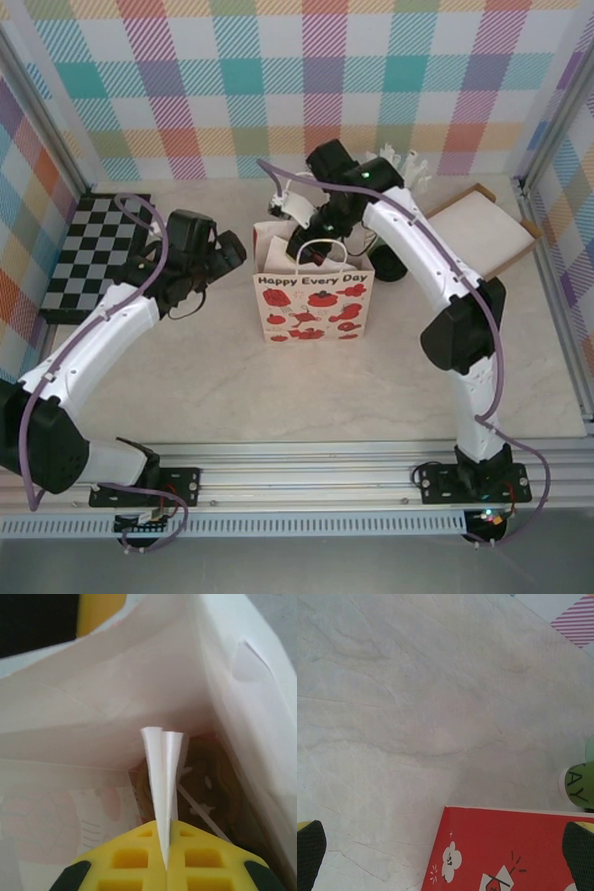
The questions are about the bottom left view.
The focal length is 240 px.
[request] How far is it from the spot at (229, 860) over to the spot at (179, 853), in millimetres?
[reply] 14mm.
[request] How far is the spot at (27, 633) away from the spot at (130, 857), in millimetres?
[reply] 78mm.
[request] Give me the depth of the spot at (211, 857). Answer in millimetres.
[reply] 70mm.
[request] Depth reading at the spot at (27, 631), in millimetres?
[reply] 80mm.
